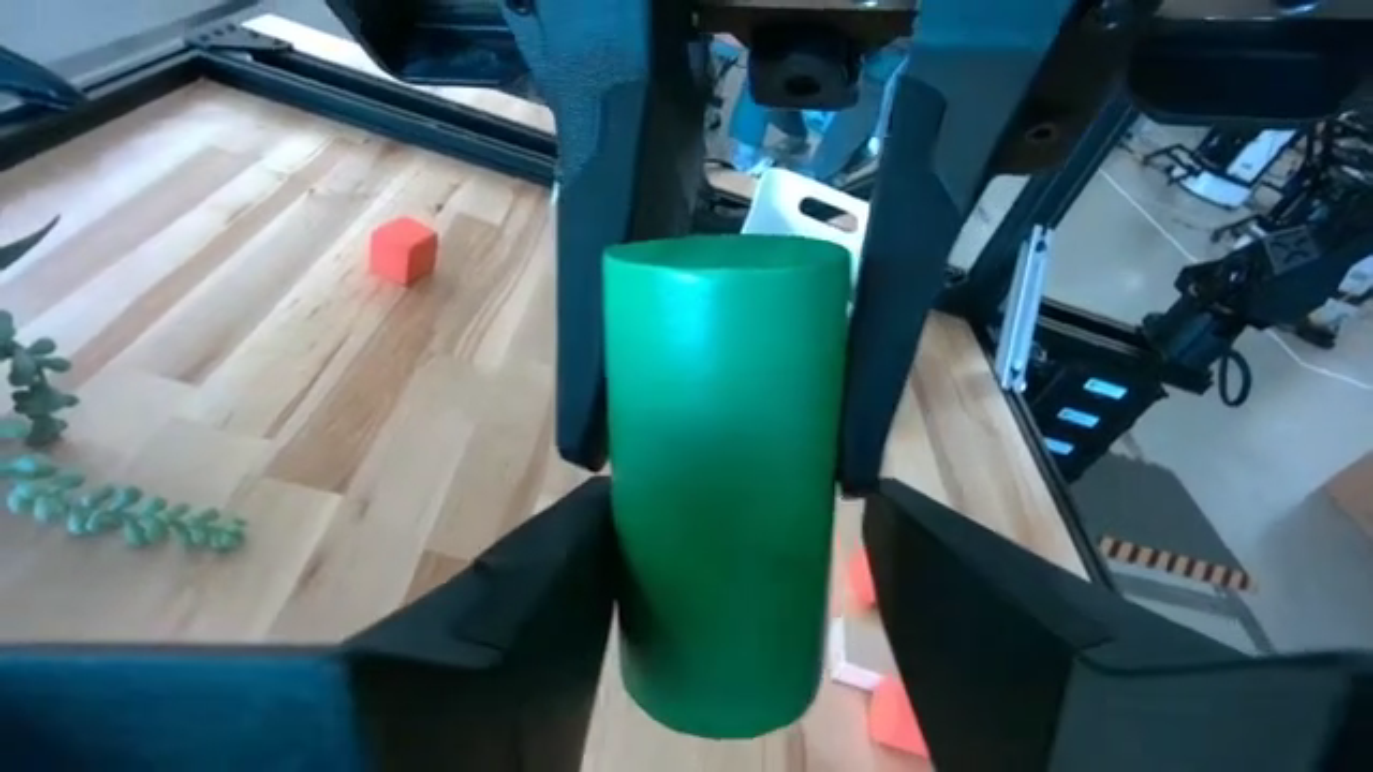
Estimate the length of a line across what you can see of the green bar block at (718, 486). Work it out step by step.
Real span ≈ 2.7 cm
Edge pixels: (614, 486), (833, 486)
Apparent span = 833 − 614 = 219 px
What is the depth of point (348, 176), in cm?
53.9
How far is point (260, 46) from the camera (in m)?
0.618
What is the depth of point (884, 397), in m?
0.086
